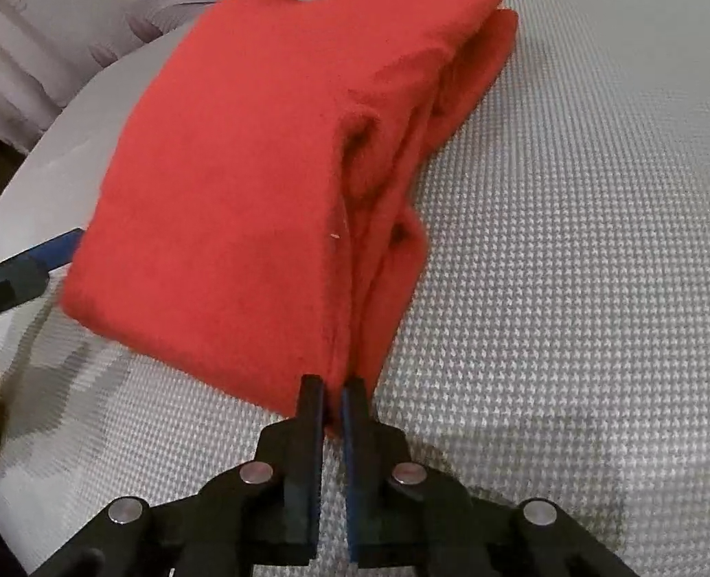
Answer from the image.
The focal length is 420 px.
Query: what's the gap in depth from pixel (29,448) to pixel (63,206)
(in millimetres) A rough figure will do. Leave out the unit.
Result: 147
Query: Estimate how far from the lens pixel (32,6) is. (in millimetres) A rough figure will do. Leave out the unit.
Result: 482
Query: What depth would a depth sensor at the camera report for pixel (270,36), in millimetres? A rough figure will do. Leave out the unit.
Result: 188
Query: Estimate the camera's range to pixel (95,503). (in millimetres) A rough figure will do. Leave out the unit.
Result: 148
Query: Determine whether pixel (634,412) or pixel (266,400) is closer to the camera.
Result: pixel (634,412)
